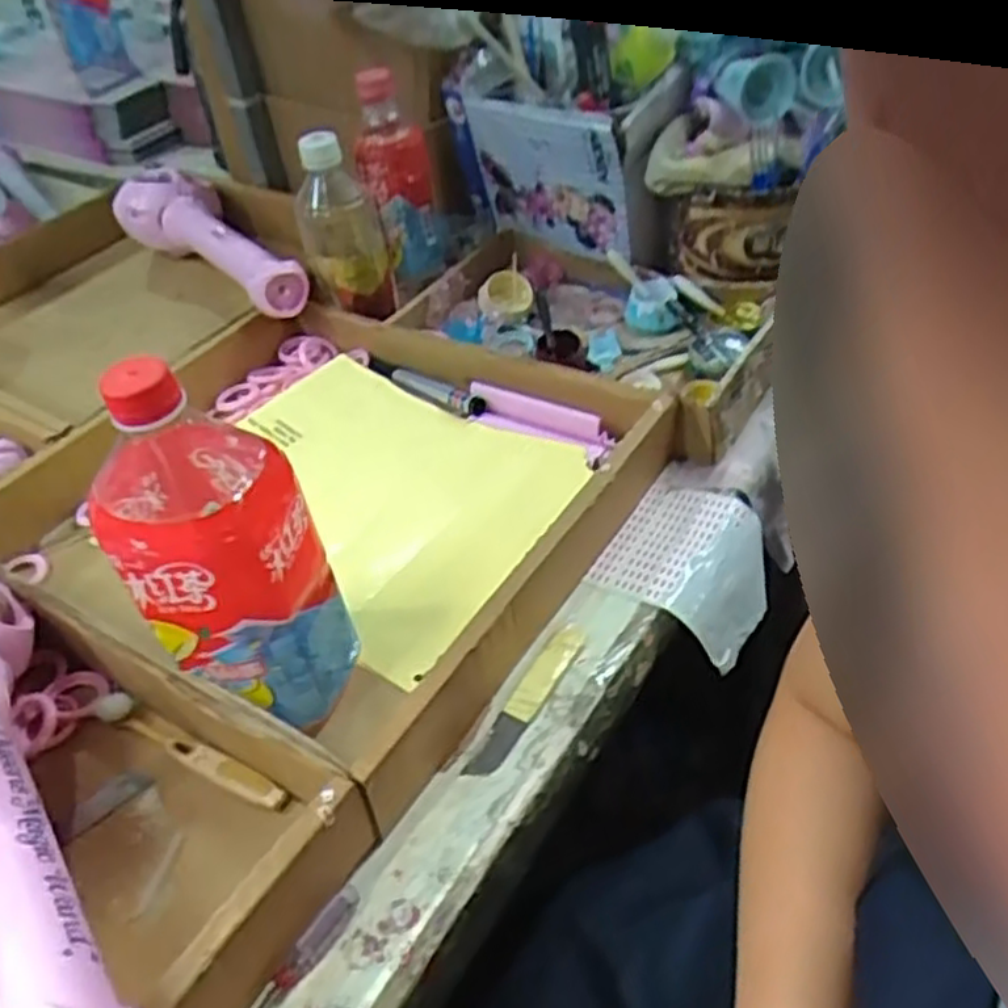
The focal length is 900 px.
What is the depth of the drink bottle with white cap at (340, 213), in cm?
76.0
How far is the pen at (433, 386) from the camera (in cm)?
72.7
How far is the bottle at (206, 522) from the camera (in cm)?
45.9
